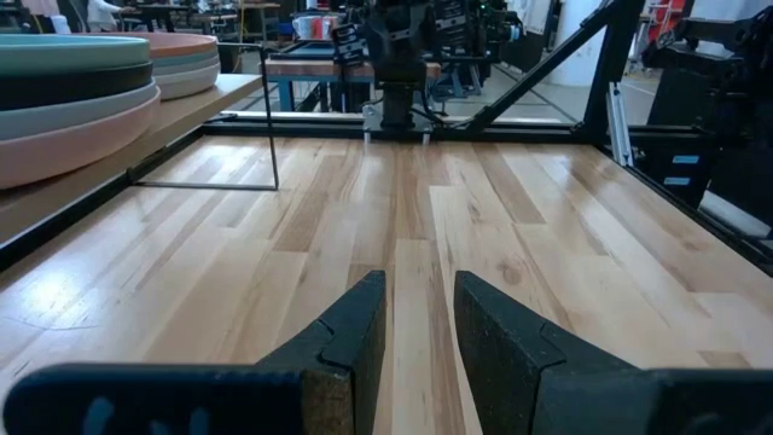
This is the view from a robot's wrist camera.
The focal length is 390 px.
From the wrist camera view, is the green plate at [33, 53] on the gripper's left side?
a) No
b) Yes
b

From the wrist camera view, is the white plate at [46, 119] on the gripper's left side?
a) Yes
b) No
a

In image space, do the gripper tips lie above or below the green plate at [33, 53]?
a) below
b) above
a

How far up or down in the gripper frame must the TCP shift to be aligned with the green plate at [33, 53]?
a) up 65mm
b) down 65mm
a

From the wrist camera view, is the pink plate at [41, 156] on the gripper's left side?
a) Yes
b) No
a

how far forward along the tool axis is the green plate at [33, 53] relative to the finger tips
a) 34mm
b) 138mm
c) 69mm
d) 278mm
c

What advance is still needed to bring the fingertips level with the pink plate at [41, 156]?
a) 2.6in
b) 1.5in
a

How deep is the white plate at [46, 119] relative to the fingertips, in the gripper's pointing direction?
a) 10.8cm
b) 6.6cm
b

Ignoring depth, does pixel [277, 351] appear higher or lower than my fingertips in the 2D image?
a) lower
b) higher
a

